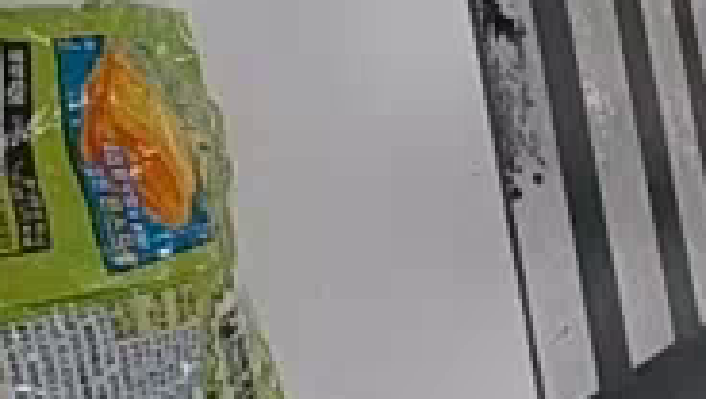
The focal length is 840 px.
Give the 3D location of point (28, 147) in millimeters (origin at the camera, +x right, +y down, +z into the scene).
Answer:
(-89, -14, 220)

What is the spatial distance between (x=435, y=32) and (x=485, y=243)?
13.4cm

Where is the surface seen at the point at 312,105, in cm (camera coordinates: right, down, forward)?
(-2.1, -4.6, 40.7)

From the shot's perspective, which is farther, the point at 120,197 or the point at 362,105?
the point at 362,105

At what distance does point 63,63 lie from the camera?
0.761ft

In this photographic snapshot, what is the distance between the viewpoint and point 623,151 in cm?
331.3

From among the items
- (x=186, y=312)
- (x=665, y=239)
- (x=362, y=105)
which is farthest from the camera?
(x=665, y=239)

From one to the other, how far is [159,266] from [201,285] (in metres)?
0.019

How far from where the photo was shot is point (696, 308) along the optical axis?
12.374 ft

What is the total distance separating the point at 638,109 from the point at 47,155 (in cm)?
356.8

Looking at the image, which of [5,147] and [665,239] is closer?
[5,147]

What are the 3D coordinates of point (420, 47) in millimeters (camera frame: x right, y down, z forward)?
(38, -90, 507)

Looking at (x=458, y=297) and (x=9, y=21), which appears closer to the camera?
(x=9, y=21)

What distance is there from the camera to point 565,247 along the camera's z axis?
269.4 cm

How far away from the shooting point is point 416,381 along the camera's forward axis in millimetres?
443

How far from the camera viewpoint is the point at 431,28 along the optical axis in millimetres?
524

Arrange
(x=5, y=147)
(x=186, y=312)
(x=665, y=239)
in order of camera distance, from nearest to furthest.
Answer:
(x=5, y=147)
(x=186, y=312)
(x=665, y=239)

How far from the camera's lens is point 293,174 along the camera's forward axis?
38.7 centimetres

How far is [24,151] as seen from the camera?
0.218 meters

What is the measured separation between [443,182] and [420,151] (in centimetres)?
2.7

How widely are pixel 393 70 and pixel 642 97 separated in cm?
335.6

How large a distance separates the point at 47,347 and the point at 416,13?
1.148 ft

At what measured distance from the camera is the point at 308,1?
420 millimetres
